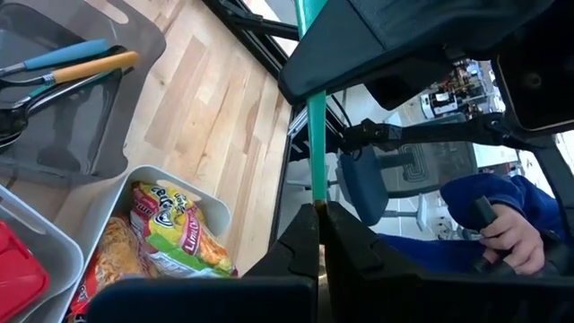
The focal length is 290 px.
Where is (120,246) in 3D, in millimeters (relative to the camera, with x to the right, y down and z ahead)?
(-153, 74, 262)

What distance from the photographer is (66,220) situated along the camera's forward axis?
29.4 centimetres

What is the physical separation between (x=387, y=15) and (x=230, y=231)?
42.0cm

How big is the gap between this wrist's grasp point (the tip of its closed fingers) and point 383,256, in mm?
45

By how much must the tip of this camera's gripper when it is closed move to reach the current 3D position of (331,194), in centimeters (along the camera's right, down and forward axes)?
(32.0, 21.6, 219.0)

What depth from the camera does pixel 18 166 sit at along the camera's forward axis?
0.896 ft

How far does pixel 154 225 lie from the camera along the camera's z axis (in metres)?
0.261

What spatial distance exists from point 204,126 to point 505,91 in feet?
1.339

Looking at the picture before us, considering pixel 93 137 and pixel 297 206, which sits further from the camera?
pixel 297 206

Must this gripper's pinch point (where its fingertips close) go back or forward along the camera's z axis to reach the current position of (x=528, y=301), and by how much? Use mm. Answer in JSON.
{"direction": "back", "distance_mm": 74}

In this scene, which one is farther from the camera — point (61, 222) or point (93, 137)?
point (93, 137)

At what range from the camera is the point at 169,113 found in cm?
42.0

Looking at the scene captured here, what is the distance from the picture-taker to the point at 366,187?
1809 millimetres

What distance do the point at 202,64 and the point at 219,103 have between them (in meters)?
0.071

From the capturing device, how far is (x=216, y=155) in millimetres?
477

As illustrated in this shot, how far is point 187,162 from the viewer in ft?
1.406

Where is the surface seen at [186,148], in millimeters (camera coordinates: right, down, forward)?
(-153, -24, 432)

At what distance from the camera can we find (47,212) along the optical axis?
0.283 metres

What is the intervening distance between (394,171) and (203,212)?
191.3cm

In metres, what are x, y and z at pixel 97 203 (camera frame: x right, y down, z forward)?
(-0.198, 0.040, 0.297)

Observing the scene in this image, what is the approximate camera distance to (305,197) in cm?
216.1

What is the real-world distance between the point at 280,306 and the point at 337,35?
0.090 m

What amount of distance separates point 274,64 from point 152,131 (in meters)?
0.342

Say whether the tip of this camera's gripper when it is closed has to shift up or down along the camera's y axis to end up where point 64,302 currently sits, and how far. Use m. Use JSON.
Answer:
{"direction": "down", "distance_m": 0.084}

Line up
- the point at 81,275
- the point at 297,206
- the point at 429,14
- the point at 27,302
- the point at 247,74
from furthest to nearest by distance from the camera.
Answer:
the point at 297,206 → the point at 247,74 → the point at 81,275 → the point at 27,302 → the point at 429,14

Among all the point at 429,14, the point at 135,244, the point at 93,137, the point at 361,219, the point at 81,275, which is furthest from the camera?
the point at 361,219

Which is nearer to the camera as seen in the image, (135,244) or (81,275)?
(81,275)
